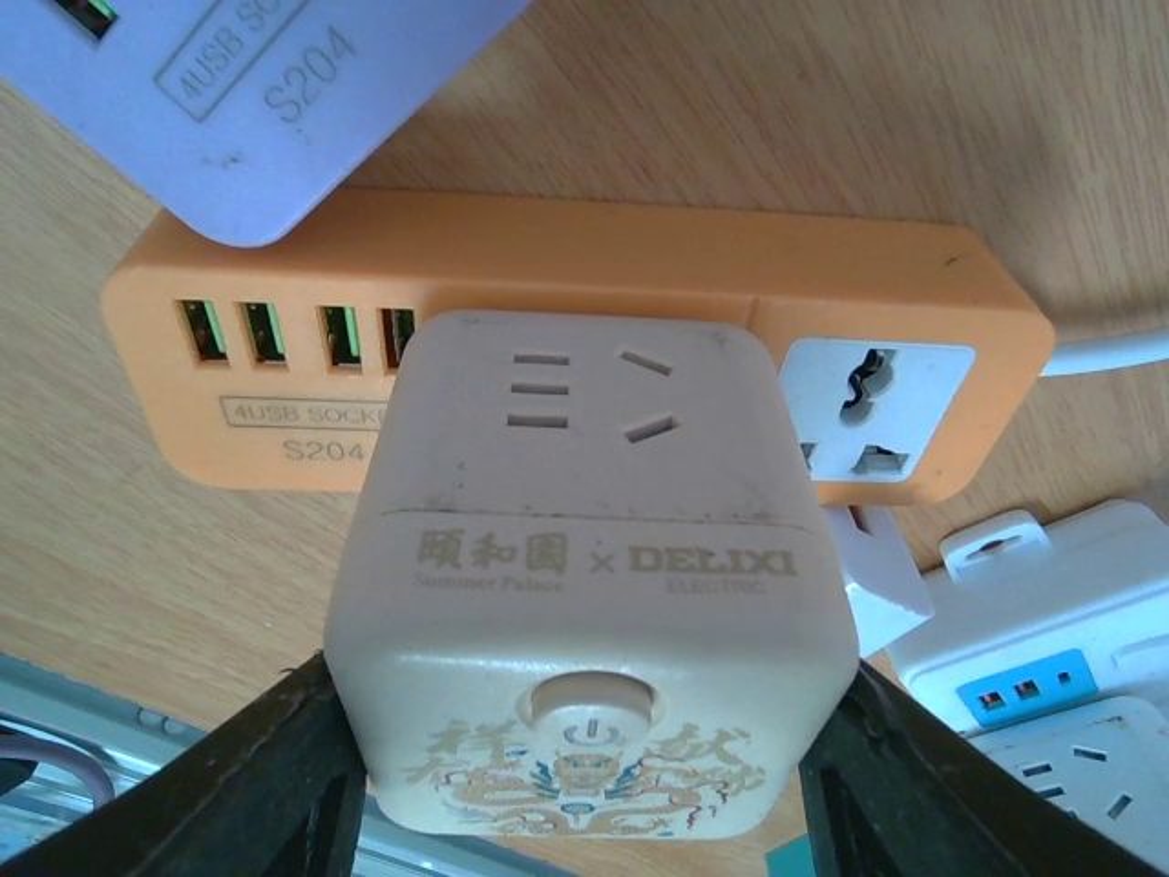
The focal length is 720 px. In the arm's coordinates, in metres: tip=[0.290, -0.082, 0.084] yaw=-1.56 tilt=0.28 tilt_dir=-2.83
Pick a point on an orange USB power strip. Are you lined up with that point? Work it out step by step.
Orange USB power strip: at (262, 355)
Going straight down, the gripper lands at: (583, 686)
Gap right in the image ≈ -0.051 m
Gap up in the image ≈ 0.020 m
Image right, in the arm's axes = (cos(yaw), sin(yaw)) = (cos(-1.56), sin(-1.56)) = (0.011, -1.000)
Image up, in the arm's axes = (-sin(yaw), cos(yaw)) = (1.000, 0.011)
Move = gap right × image right + gap up × image up = -0.051 × (0.011, -1.000) + 0.020 × (1.000, 0.011) = (0.019, 0.051) m
Target = tip + move = (0.290, -0.082) + (0.019, 0.051) = (0.309, -0.031) m
Length of the move = √(0.019² + 0.051²) = 0.054 m
Lined up (within 0.02 m)? 0.054 ≥ 0.02, so no
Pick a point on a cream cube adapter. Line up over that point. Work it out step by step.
Cream cube adapter: at (590, 634)
Going straight down, the gripper lands at: (583, 686)
Gap right in the image ≈ -0.001 m
Gap up in the image ≈ 0.025 m
Image right, in the arm's axes = (cos(yaw), sin(yaw)) = (cos(-1.56), sin(-1.56)) = (0.011, -1.000)
Image up, in the arm's axes = (-sin(yaw), cos(yaw)) = (1.000, 0.011)
Move = gap right × image right + gap up × image up = -0.001 × (0.011, -1.000) + 0.025 × (1.000, 0.011) = (0.025, 0.001) m
Target = tip + move = (0.290, -0.082) + (0.025, 0.001) = (0.315, -0.081) m
Length of the move = √(0.025² + 0.001²) = 0.025 m
Lined up to begin with (within 0.02 m)? 0.025 ≥ 0.02, so no
